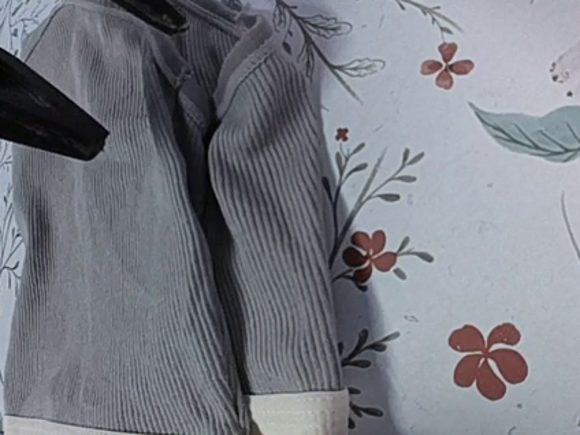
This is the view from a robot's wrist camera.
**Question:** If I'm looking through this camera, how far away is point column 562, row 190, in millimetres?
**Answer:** Point column 562, row 190 sits about 84 millimetres away.

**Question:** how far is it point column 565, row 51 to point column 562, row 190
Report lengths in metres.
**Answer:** The distance is about 0.033 metres.

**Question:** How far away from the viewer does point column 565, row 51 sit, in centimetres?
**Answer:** Roughly 8.8 centimetres from the viewpoint.

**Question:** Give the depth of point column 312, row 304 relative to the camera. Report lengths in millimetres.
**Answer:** 106 millimetres.

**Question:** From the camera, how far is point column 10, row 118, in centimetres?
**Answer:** Roughly 10.1 centimetres from the viewpoint.

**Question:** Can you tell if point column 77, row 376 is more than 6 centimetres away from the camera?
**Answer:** Yes.

